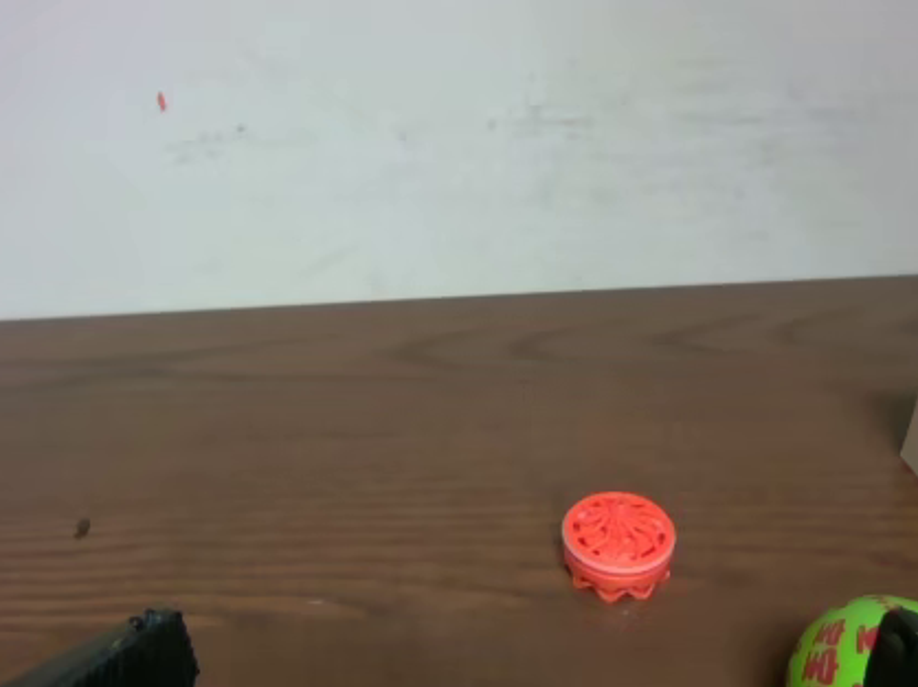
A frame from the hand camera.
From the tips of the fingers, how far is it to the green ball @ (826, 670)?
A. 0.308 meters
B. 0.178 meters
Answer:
B.
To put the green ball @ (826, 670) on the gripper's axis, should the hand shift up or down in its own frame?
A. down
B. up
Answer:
A.
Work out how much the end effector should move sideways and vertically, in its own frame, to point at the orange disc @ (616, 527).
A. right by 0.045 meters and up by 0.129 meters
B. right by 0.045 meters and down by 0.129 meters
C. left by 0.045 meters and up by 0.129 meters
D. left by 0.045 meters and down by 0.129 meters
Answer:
B.
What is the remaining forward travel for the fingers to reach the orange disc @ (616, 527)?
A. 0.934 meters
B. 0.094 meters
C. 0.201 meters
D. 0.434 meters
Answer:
C.
